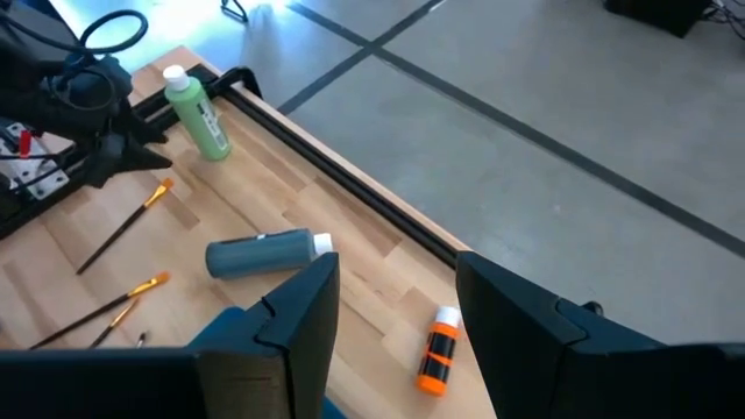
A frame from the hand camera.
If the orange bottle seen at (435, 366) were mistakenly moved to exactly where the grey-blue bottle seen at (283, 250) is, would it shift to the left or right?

left

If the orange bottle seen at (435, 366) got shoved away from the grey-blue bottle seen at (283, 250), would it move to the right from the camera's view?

yes

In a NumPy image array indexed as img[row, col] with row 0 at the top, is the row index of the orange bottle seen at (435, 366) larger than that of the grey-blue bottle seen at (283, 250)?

yes

